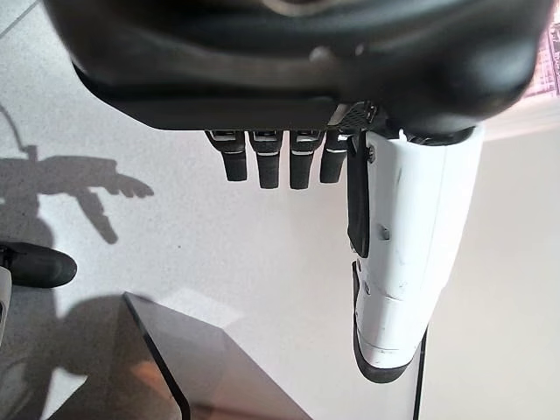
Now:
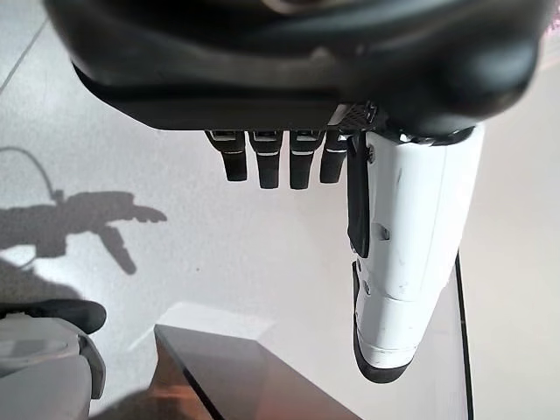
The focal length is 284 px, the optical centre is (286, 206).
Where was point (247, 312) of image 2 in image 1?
[219, 300]
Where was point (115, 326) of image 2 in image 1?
[83, 285]
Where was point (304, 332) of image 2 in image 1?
[271, 332]
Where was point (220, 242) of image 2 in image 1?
[207, 224]
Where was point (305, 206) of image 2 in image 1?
[299, 207]
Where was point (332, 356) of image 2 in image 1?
[294, 361]
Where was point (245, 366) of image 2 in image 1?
[208, 351]
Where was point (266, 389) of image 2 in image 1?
[225, 378]
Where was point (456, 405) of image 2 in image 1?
out of view
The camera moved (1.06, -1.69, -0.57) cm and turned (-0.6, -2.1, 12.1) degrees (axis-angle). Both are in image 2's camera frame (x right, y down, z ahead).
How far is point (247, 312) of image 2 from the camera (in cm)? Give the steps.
In image 1: (219, 300)
Lens distortion: small
Corrected for the turn = (219, 300) rotated by (0.6, 2.1, -12.1) degrees = (251, 307)
Parallax in y = 307 - 312 = -5 px, too small to triangulate
Depth by eye ~ 69.9 cm
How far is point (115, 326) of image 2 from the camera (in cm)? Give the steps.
In image 1: (83, 285)
Lens distortion: small
Corrected for the turn = (83, 285) rotated by (0.6, 2.1, -12.1) degrees = (119, 319)
Parallax in y = 319 - 326 = -7 px, too small to triangulate
Depth by eye ~ 51.4 cm
